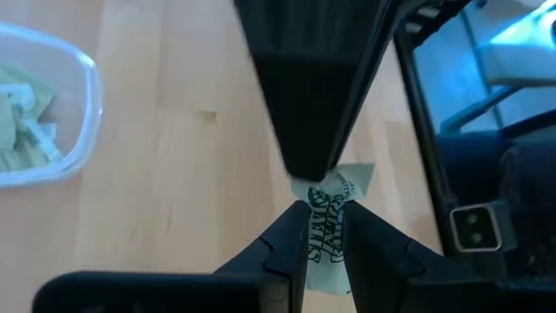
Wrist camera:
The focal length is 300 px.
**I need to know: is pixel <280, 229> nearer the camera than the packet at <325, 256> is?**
Yes.

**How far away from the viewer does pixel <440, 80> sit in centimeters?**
128.1

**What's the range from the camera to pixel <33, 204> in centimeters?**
19.8

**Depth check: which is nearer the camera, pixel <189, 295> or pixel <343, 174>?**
pixel <189, 295>

